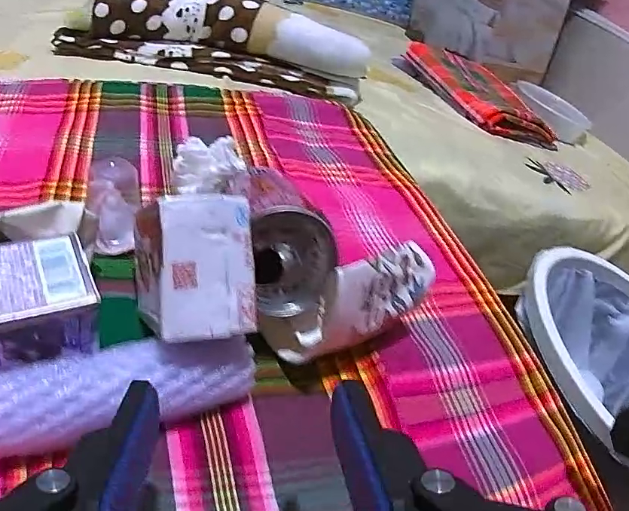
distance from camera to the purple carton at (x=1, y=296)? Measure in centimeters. About 13.2cm
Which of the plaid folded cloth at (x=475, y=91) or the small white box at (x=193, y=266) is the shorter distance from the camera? The small white box
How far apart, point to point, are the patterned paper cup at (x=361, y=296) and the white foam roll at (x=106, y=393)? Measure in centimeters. About 10.9cm
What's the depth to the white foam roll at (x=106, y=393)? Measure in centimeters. About 14.5cm
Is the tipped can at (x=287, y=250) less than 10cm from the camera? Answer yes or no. No
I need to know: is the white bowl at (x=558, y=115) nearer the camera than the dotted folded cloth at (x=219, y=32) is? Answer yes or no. No
